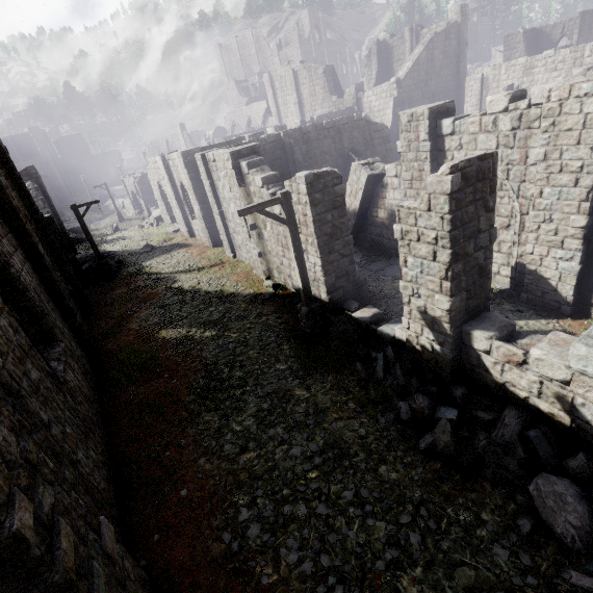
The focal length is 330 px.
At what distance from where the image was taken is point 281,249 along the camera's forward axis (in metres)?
13.5

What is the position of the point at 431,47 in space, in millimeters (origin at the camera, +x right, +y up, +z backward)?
(12168, 22563, -29513)

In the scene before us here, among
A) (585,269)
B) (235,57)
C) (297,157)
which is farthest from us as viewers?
(235,57)

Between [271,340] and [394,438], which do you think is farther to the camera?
[271,340]

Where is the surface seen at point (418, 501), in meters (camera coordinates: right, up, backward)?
(2.13, -3.58, -6.01)

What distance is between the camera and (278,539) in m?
5.86

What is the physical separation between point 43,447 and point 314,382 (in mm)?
6001

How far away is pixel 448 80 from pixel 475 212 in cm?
3469

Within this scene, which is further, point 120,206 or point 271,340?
point 120,206

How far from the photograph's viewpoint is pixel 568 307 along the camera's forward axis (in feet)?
31.5

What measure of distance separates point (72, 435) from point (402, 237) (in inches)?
290

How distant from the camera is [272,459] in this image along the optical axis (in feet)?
23.9

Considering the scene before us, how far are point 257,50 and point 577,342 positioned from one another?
76643 mm

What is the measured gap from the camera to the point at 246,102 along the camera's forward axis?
4968 centimetres

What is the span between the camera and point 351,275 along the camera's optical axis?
11.3m

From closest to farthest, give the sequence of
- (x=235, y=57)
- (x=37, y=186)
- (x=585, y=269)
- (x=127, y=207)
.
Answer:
(x=585, y=269), (x=37, y=186), (x=127, y=207), (x=235, y=57)

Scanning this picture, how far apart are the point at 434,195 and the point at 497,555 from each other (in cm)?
568

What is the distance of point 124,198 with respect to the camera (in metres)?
54.5

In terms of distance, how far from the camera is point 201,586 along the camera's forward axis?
5.45 m

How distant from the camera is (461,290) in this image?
662 cm

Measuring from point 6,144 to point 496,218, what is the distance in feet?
263

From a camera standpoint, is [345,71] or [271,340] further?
[345,71]

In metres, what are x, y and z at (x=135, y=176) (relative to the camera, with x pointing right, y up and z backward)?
(-18.49, 13.86, -37.36)
